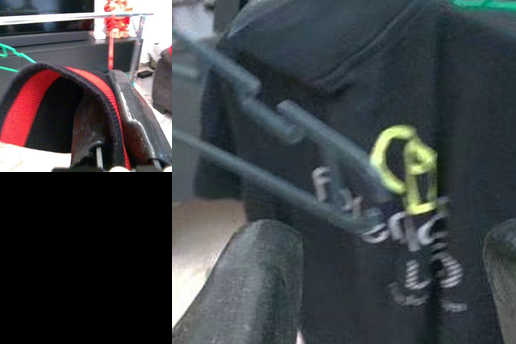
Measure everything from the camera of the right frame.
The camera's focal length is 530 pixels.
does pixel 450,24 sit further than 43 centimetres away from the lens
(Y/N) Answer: N.
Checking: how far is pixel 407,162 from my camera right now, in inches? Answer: 14.4
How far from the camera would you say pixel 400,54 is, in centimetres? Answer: 33.0
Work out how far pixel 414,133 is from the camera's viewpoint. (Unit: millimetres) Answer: 351
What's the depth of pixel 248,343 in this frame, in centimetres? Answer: 6.1
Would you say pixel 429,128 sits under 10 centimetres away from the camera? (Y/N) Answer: N.
